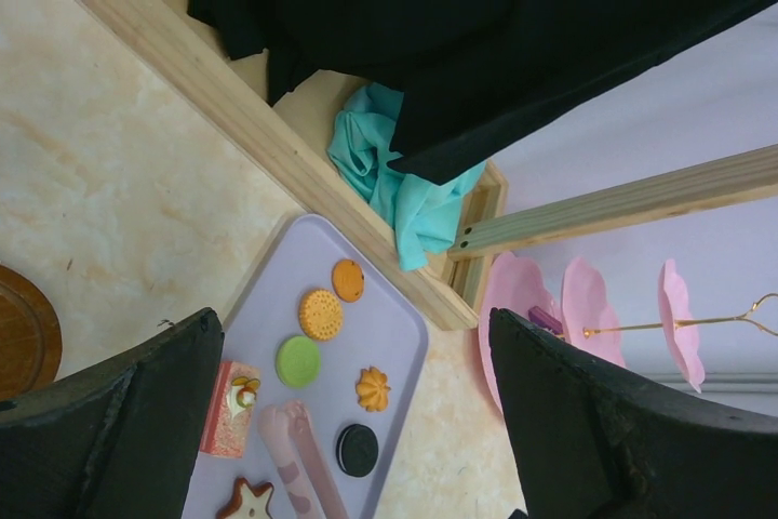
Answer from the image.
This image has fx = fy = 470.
Of the pink cake slice and the black round @ (358,442), which one is farther from the gripper's fingertips?
(A) the black round
(B) the pink cake slice
A
In the frame, are the gripper jaws left or right of the green round @ (297,354)?
(A) right
(B) left
A
Against the pink cake slice, is the green round @ (297,354) down or up in the picture?
(A) up
(B) down
A
